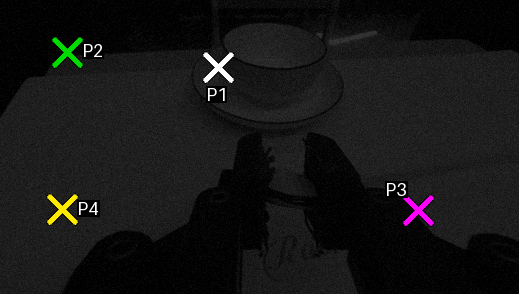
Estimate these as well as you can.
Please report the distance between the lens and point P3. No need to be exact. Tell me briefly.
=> It's 238 millimeters away.
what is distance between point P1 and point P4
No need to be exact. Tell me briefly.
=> Just about 228 millimeters.
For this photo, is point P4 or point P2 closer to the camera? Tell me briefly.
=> Point P4 is in front.
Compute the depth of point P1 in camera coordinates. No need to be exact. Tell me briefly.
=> The depth is 346 millimeters.
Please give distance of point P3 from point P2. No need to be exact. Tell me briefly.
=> Straight line: 1506 millimeters.
